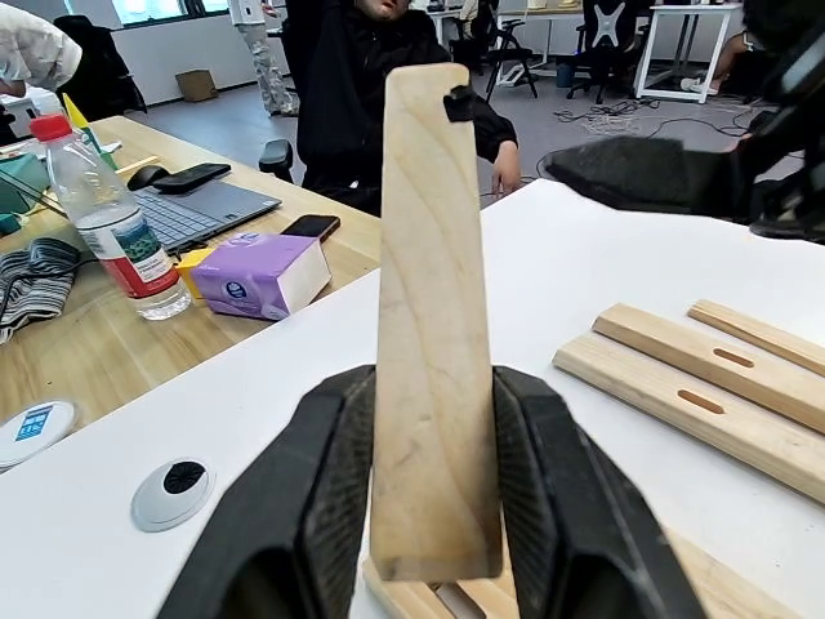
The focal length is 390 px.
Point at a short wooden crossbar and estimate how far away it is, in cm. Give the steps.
Location: (432, 295)
Edge pixels: (436, 66), (436, 579)
Size in pixels = 579 - 66 = 513 px
Physical size ≈ 13.7 cm
Distance from the camera = focal length × physical size / size in pixels = 390 × 13.7 / 513 = 10.4 cm
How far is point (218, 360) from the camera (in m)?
0.405
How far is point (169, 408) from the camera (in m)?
0.362
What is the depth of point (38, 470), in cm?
32.2
